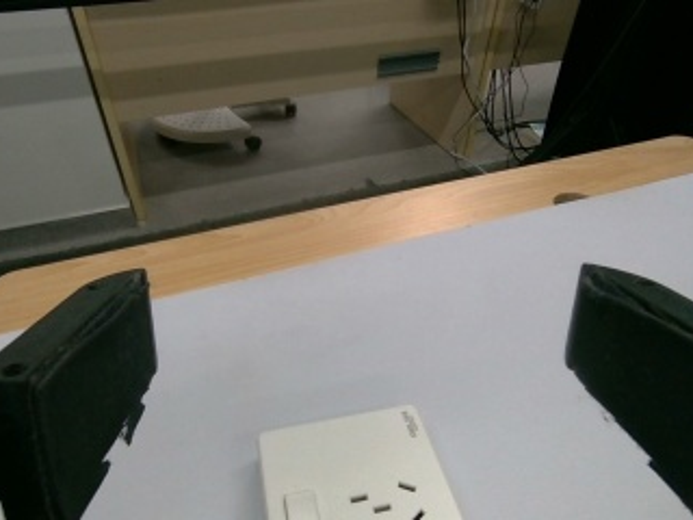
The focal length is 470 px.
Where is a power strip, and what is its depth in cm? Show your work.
Pixel: (349, 466)
Edge pixels: (263, 462), (438, 462)
Size in the image = 438 - 263 = 175 px
Real size: about 8.5 cm
Distance = focal length * real size / size in the image = 470 * 8.5 / 175 = 22.8 cm
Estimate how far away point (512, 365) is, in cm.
30.1
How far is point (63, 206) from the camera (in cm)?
138.0
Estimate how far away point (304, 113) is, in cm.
209.1
